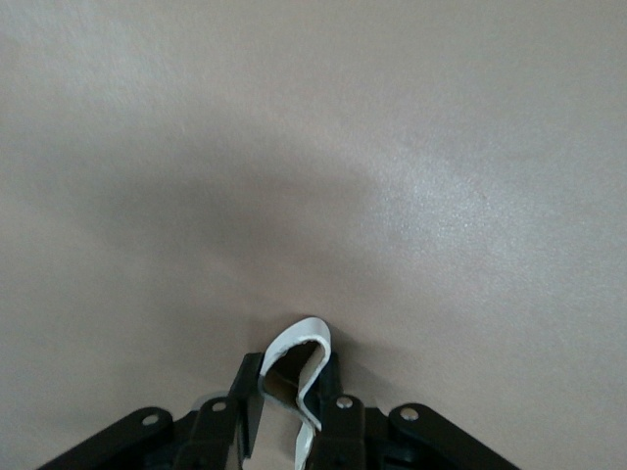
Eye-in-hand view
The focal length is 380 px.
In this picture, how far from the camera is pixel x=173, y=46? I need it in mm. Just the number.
139
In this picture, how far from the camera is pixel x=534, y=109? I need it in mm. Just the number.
134
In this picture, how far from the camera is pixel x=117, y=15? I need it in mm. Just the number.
138
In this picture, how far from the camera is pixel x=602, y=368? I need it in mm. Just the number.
145
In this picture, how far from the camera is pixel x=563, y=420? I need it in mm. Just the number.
149
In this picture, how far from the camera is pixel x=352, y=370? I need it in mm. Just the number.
152
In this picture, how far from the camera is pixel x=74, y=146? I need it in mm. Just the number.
145
